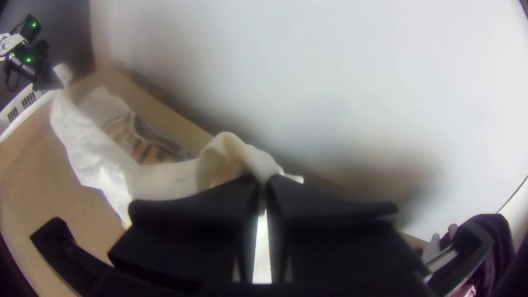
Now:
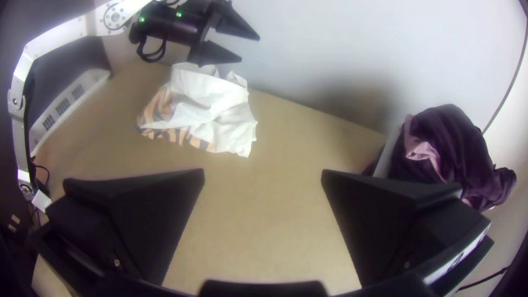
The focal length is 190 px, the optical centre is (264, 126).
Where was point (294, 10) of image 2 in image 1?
[329, 35]
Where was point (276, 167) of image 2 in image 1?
out of view
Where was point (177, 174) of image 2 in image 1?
on the gripper
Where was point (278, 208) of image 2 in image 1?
out of view
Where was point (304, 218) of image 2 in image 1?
out of view
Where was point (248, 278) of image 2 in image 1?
out of view
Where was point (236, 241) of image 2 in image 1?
out of view
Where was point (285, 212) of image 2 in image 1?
out of view
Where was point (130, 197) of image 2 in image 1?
on the gripper
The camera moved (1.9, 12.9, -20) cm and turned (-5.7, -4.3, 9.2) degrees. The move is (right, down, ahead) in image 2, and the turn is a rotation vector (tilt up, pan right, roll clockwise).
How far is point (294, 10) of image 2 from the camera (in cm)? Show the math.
Same point in image 1: (329, 35)
Lens distortion: too large to triangulate
Depth by eye ≈ 46.5 cm
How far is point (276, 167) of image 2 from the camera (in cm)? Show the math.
Same point in image 1: out of view, so can't triangulate
Depth by eye ≈ 38.5 cm
